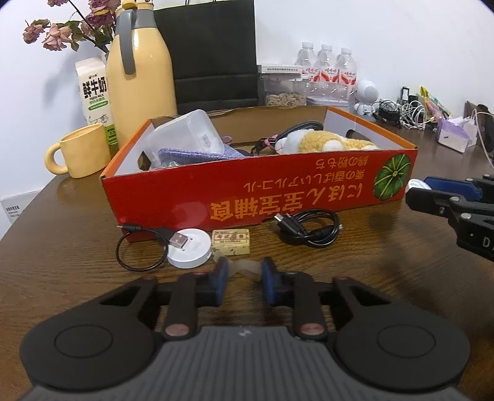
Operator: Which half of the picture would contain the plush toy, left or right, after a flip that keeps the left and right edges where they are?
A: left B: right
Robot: B
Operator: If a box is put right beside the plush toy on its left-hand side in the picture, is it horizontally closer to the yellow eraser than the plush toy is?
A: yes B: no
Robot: A
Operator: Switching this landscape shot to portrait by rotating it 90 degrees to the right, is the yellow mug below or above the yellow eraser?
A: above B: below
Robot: A
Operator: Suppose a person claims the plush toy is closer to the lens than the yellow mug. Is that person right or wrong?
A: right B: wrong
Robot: A
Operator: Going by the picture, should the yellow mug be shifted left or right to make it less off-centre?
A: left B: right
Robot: B
